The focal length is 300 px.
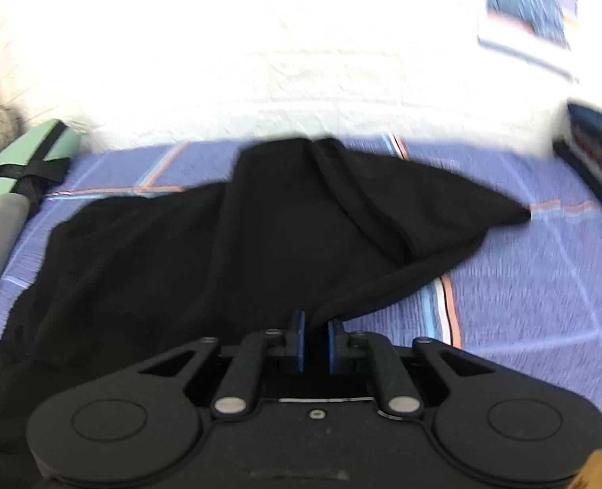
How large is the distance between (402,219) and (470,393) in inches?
7.32

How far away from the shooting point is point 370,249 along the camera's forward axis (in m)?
0.227

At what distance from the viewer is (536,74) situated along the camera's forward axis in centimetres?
35.1

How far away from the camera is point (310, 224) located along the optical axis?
0.245 metres

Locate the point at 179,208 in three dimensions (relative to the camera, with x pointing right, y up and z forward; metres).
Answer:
(-0.114, 0.033, 0.264)

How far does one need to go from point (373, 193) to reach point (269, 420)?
22.4 centimetres

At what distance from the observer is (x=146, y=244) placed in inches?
9.28

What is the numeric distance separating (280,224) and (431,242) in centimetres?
12.0

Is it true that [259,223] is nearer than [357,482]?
No

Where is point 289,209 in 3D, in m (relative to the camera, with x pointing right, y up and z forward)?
(-0.010, 0.030, 0.255)

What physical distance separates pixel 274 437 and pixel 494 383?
5.5cm

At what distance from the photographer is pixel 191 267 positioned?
0.224 m

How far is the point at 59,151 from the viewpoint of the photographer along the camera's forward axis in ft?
1.328

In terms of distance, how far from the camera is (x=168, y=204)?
27.3 centimetres

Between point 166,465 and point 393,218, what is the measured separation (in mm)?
220

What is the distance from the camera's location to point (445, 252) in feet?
0.714

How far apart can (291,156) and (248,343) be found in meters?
0.231

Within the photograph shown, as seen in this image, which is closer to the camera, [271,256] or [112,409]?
[112,409]

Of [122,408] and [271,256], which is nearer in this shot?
[122,408]

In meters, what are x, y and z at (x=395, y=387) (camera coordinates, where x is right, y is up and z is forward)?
(0.023, -0.035, 0.065)

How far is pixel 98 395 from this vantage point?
0.053 meters
